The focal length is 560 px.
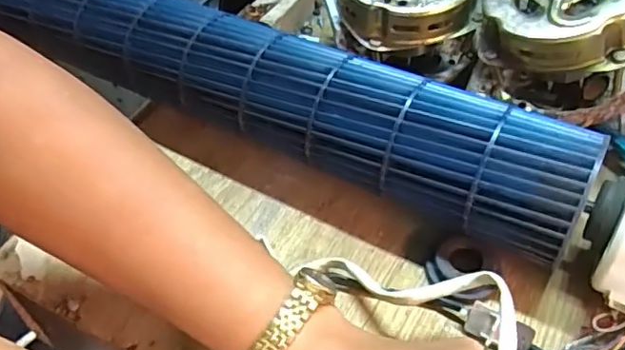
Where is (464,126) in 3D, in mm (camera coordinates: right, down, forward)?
(92, -29, 336)

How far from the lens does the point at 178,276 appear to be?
26.7cm

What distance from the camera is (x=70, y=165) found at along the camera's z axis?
10.58 inches

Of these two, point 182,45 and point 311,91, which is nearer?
point 311,91

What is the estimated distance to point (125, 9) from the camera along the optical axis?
0.451 m

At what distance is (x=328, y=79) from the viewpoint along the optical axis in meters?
0.374

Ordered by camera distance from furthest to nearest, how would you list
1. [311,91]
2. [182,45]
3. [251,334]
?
[182,45]
[311,91]
[251,334]

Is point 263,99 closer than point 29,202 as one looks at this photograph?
No

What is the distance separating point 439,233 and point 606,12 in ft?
0.600

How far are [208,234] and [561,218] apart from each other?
19.2 cm

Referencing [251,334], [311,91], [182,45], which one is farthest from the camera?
[182,45]

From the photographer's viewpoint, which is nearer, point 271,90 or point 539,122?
point 539,122

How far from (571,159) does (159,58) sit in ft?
0.974

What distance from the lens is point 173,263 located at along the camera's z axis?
0.877 ft

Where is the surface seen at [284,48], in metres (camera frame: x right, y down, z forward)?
(-0.020, -0.091, 0.400)

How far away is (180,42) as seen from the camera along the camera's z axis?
419 mm

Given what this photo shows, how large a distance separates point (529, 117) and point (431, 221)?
96 millimetres

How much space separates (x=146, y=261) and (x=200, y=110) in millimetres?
182

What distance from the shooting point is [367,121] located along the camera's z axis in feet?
1.173

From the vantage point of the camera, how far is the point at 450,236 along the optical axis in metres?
0.373

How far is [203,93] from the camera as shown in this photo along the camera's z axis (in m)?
0.415

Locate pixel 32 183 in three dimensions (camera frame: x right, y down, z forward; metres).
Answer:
(-0.132, 0.004, 0.272)
